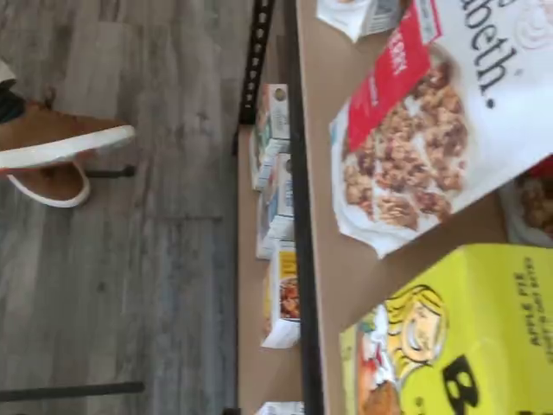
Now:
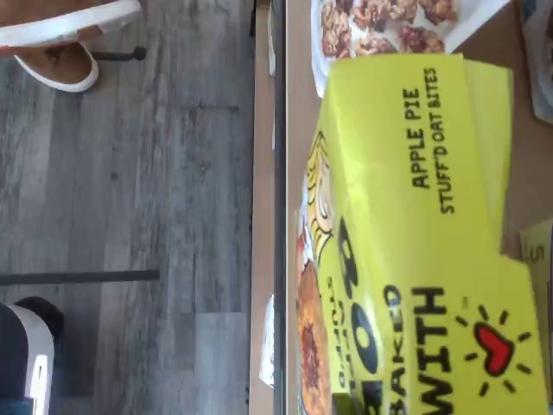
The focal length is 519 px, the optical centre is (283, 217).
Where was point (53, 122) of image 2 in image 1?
[42, 236]
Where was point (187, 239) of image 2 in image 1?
[172, 349]
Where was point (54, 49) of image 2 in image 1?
[50, 169]
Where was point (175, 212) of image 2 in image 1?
[162, 321]
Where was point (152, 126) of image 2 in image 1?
[140, 238]
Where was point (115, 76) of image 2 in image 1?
[105, 192]
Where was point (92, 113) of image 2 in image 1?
[81, 227]
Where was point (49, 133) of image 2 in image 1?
[38, 247]
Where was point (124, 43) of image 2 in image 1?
[115, 162]
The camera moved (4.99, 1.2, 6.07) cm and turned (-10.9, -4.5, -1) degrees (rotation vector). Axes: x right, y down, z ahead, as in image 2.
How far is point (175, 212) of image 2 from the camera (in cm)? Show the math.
Match in image 1: (162, 321)
Lens distortion: small
Without the rotation = (162, 321) rotated by (10.9, 4.5, 1) degrees = (205, 218)
Shift in x = 205 − 175 = 30 px
Pixels from centre = 205 − 283 = -78 px
Depth = (focal length × move right − pixels from centre × move ahead) / shift = (519 × 4.99 − (-78) × 6.07) / 30 = (2589.81 − (-473.46)) / 30 = 3063.27 / 30 = 102.1 cm
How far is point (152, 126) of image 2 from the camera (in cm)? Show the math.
Match in image 1: (140, 238)
Lens distortion: small
Without the rotation = (140, 238) rotated by (10.9, 4.5, 1) degrees = (182, 137)
Shift in x = 182 − 152 = 30 px
Pixels from centre = 182 − 283 = -101 px
Depth = (focal length × move right − pixels from centre × move ahead) / shift = (519 × 4.99 − (-101) × 6.07) / 30 = (2589.81 − (-613.07)) / 30 = 3202.88 / 30 = 106.8 cm
